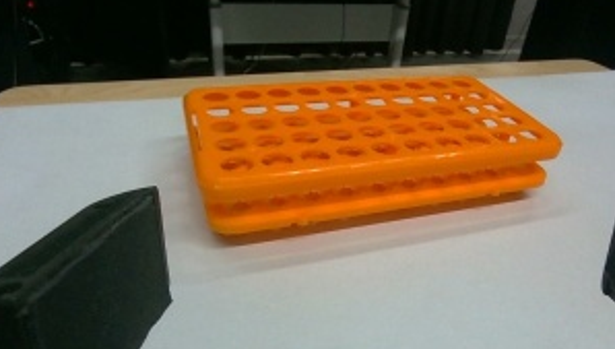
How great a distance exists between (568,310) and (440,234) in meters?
0.084

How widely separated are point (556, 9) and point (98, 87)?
1450mm

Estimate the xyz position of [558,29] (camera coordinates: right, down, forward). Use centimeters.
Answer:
(82.1, -47.3, 141.5)

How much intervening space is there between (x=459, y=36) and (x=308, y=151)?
2501 mm

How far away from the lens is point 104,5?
1.671m

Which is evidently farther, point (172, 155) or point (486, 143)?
point (172, 155)

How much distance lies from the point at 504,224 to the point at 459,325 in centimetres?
10.2

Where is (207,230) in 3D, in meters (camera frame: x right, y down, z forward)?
(-0.060, 0.034, 0.277)

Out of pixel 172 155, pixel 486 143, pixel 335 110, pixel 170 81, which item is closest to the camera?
pixel 486 143

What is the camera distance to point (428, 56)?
2488mm

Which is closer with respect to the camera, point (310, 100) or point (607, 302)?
point (607, 302)

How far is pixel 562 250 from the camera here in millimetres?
274

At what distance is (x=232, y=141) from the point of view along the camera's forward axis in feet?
0.906

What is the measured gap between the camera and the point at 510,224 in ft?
0.968

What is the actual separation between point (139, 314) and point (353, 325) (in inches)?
6.28

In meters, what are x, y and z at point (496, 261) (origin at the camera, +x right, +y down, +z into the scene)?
(0.115, 0.053, 0.263)

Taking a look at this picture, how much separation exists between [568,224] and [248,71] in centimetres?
191.8

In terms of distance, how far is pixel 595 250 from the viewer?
0.275 meters

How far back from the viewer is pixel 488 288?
244mm

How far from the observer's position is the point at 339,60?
2310 millimetres

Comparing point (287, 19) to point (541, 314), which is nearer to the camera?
point (541, 314)

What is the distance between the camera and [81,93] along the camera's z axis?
0.465m

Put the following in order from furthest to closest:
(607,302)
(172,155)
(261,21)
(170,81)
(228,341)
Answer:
(261,21)
(170,81)
(172,155)
(607,302)
(228,341)
